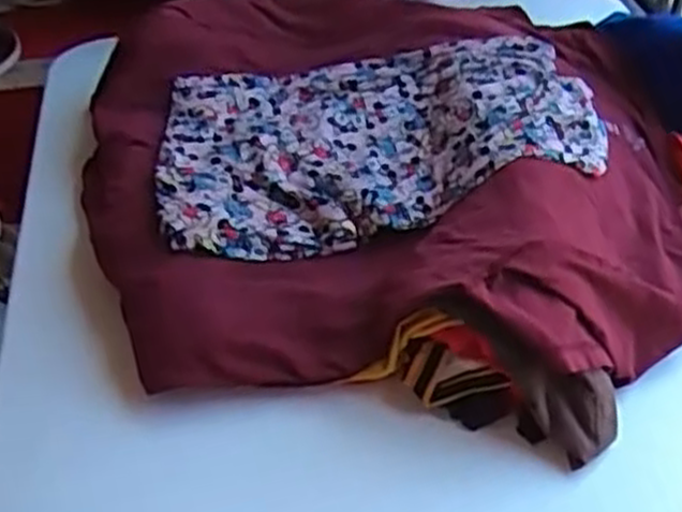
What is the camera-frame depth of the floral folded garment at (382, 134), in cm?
80.3
